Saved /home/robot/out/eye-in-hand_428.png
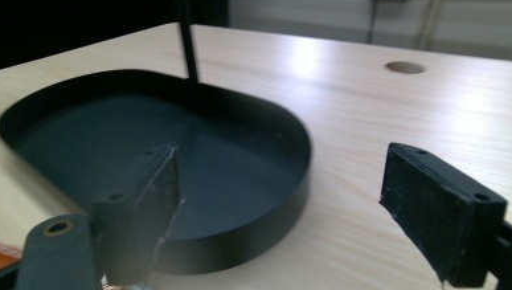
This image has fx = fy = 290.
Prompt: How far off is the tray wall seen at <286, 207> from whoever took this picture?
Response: roughly 0.156 meters

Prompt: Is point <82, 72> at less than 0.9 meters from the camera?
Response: yes

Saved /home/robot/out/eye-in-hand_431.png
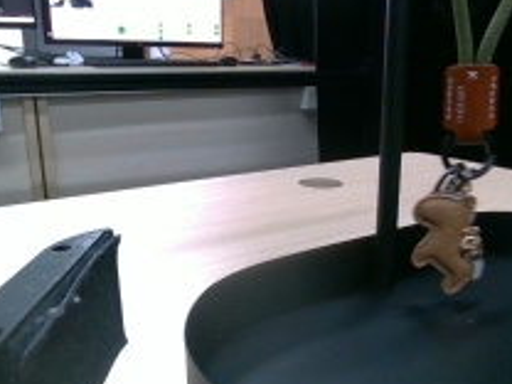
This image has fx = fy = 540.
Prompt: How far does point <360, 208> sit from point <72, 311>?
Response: roughly 0.430 meters

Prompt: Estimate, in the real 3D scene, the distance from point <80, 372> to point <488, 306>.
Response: roughly 0.264 meters

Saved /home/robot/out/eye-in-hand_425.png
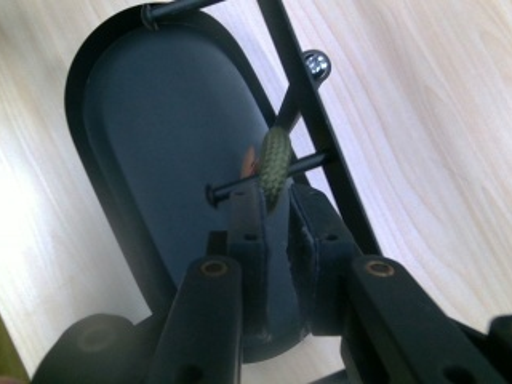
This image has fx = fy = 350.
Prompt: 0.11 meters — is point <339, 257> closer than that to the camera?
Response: yes

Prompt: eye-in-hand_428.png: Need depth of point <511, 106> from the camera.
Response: roughly 0.288 meters

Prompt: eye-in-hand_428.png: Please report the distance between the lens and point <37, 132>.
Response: roughly 0.281 meters

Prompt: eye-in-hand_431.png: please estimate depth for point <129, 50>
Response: roughly 1.817 meters

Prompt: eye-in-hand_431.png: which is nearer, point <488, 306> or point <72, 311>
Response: point <72, 311>

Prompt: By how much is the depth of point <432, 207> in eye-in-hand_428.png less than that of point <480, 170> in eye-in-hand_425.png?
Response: 0.234 meters

